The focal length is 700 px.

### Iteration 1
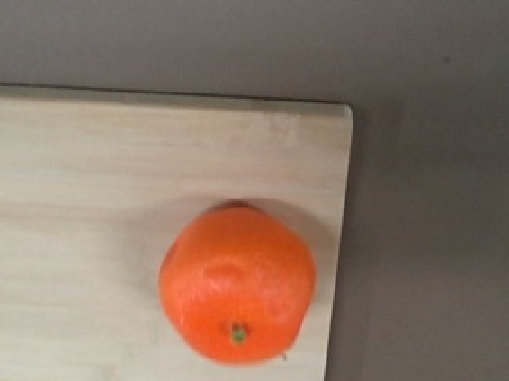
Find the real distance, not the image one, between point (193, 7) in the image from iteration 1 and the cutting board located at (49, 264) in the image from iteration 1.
Straight line: 0.156 m.

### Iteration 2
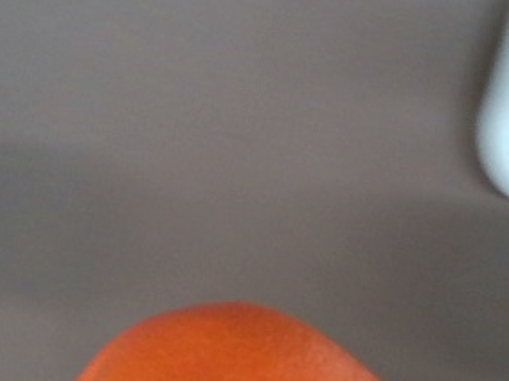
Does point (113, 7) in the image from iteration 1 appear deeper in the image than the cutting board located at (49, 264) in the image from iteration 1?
No.
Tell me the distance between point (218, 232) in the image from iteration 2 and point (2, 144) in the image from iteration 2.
It's about 0.096 m.

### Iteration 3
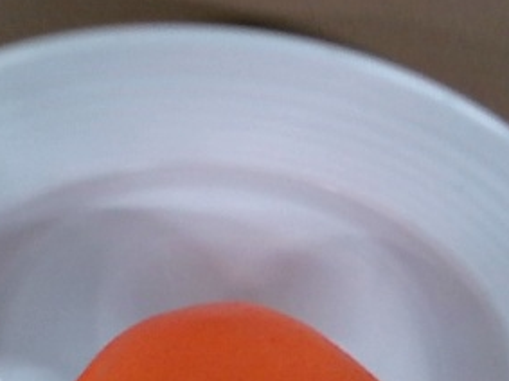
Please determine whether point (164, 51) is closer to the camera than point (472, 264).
Yes.
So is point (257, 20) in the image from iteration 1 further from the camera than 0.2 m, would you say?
Yes.
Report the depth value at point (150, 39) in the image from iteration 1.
Maybe 0.320 m.
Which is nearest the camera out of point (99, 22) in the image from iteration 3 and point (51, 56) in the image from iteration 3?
Point (51, 56) in the image from iteration 3 is closest.
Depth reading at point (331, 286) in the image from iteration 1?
Its depth is about 0.369 m.
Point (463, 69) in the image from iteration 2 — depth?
The depth is 0.269 m.
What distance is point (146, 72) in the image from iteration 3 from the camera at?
Roughly 0.136 m from the viewpoint.
